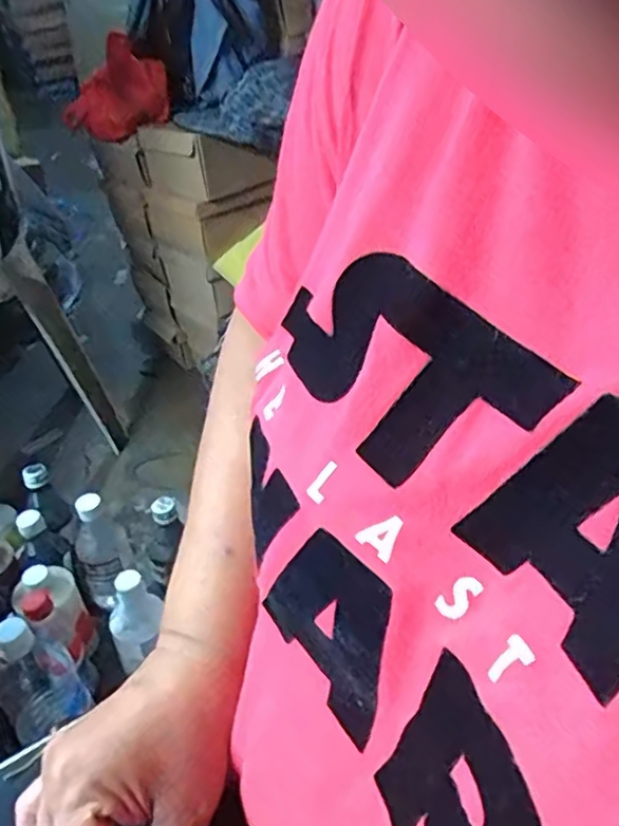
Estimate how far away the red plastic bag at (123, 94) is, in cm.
109.5
